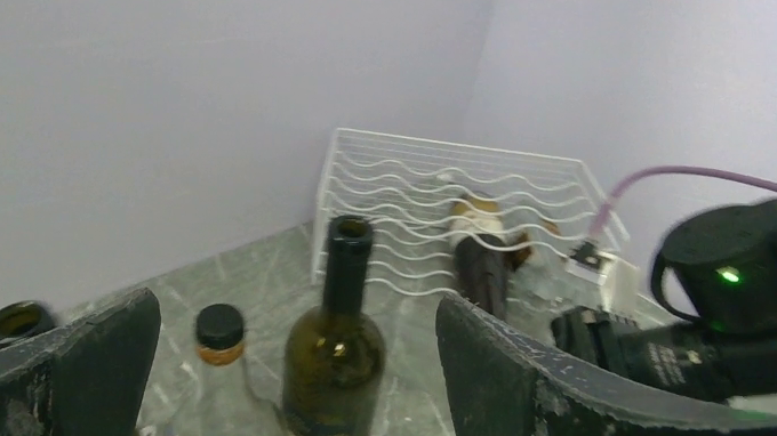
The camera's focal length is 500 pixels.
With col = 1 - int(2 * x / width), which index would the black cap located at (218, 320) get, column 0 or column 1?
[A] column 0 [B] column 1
[B] column 1
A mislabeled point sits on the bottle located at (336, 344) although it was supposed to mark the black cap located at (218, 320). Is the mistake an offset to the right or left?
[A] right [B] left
[A] right
